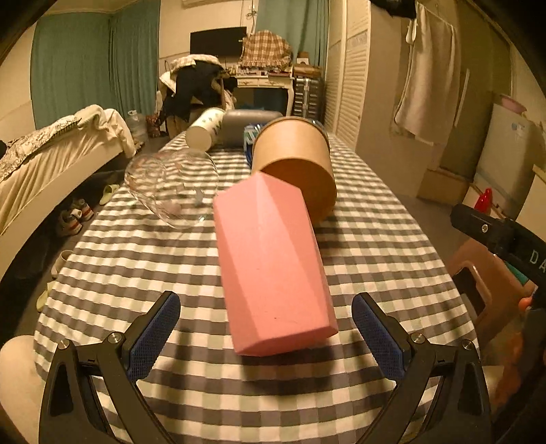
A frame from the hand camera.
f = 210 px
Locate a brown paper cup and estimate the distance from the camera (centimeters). column 297, row 167, 15.0 centimetres
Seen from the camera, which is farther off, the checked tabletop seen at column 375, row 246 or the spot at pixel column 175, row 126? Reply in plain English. I'd go with the spot at pixel column 175, row 126.
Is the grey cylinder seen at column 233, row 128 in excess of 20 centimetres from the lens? yes
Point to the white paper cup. column 205, row 132
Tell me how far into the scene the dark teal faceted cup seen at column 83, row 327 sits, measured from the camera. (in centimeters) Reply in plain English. No dark teal faceted cup in view, so I can't say.
